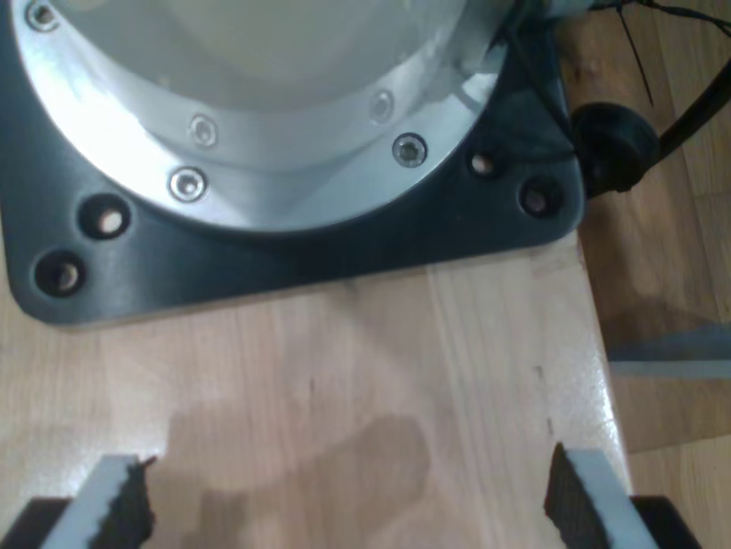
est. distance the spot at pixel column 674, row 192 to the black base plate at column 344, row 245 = 96.2 cm.
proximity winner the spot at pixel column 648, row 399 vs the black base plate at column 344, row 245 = The black base plate at column 344, row 245.
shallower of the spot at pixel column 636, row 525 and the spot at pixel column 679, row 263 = The spot at pixel column 636, row 525.
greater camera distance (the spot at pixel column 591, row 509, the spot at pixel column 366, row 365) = The spot at pixel column 366, row 365.
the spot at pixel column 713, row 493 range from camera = 94.0 cm.
